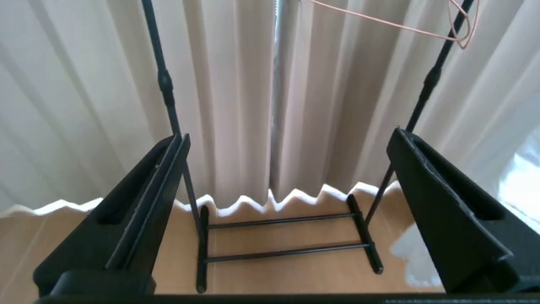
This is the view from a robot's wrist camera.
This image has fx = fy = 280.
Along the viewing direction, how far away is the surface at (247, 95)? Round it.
About 101 cm.
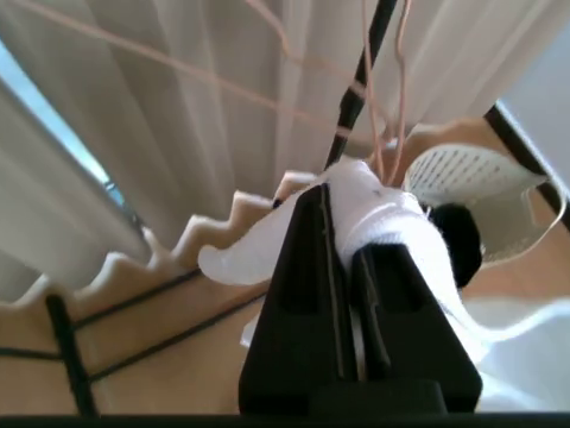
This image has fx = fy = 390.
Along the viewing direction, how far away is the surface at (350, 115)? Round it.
About 60 cm.
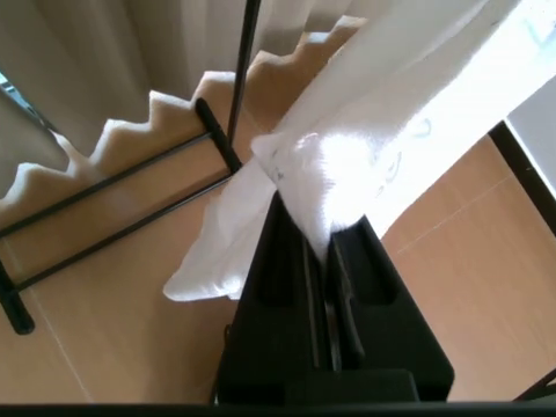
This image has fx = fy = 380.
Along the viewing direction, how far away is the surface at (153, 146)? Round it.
About 124 cm.
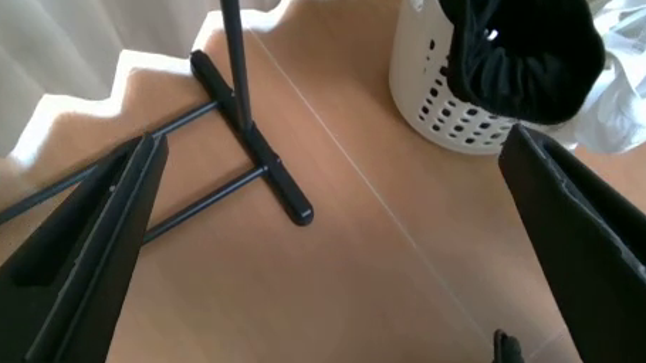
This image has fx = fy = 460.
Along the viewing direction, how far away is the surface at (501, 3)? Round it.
About 62 cm.
